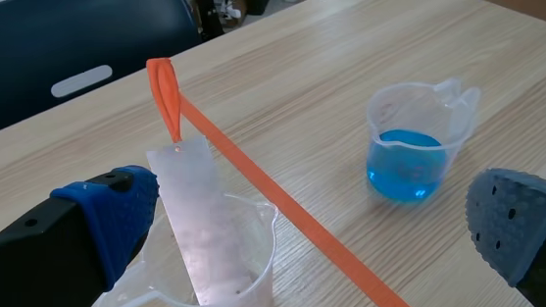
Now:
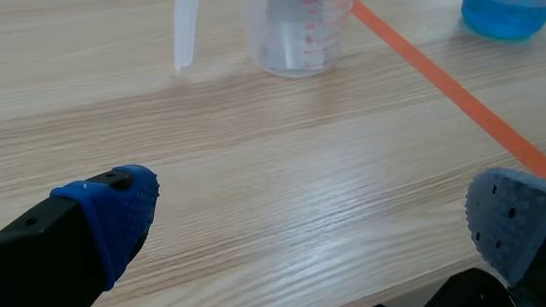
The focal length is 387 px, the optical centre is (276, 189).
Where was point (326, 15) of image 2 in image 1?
[255, 303]
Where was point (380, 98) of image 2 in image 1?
out of view
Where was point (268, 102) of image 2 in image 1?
out of view
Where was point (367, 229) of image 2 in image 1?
out of view
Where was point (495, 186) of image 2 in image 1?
on the gripper
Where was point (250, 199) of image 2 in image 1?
out of view
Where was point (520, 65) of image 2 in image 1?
[432, 235]
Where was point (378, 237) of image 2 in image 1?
out of view
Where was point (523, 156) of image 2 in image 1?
out of view
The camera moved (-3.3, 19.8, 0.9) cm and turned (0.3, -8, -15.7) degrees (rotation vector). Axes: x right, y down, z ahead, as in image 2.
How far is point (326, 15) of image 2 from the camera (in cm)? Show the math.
Match in image 1: (255, 303)
Lens distortion: small
Corrected for the turn = (255, 303) rotated by (-0.3, 8, 15.7) degrees = (278, 302)
Parallax in y = 302 − 15 = 287 px
Pixels from centre = 302 − 189 = 113 px
Depth = (focal length × move down − pixels from centre × move ahead) / parallax = (387 × 19.8 − 113 × 0.9) / 287 = (7662.6 − 101.7) / 287 = 7560.9 / 287 = 26.3 cm
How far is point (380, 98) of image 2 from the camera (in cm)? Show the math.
Match in image 1: out of view, so can't triangulate
Depth by eye ≈ 29.3 cm
